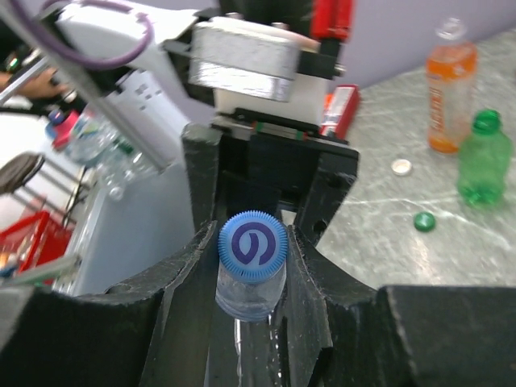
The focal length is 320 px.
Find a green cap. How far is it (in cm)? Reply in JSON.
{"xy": [486, 124], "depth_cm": 37.7}
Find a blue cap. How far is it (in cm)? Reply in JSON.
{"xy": [253, 241], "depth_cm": 14.0}
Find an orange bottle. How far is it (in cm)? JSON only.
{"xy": [452, 60], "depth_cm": 42.6}
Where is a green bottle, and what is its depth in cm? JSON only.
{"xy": [486, 151], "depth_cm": 39.2}
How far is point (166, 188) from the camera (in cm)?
86.6
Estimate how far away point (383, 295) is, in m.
0.03
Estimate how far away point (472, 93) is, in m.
0.47
